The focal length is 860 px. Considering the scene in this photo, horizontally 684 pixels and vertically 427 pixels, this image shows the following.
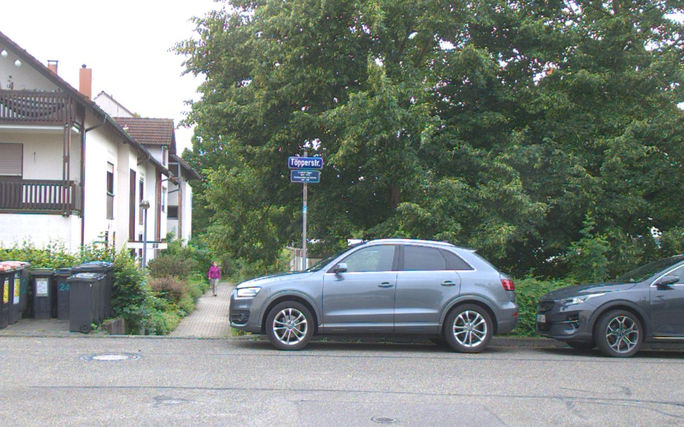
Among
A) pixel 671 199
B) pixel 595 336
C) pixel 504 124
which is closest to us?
pixel 595 336

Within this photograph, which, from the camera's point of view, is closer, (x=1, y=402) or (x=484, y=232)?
(x=1, y=402)

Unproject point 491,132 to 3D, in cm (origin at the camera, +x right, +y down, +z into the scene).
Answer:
(309, -161, 1826)

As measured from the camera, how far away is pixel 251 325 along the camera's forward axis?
12.3m

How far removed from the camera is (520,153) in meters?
16.6

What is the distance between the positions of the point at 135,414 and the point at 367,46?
10.7 m

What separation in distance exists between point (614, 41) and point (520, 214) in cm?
423

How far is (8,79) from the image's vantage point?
29.1 meters

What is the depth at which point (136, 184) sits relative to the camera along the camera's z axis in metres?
40.5

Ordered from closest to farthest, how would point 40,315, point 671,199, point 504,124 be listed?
point 40,315 < point 671,199 < point 504,124

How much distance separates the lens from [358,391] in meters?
8.90

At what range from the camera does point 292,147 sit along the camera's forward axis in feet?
57.4

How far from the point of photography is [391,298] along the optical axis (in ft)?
40.8

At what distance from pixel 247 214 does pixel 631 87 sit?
29.3 ft

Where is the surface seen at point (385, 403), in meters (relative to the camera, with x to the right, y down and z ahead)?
(0.42, 1.74, 8.26)

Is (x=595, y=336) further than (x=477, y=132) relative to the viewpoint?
No

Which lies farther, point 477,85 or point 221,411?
point 477,85

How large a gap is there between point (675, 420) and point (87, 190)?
84.4 feet

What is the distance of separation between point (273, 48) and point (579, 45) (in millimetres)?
7295

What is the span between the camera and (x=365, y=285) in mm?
12423

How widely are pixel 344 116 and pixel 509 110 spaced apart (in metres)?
4.76

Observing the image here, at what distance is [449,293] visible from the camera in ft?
41.1

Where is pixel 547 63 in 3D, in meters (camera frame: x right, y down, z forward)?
(4.04, -2.82, 17.44)
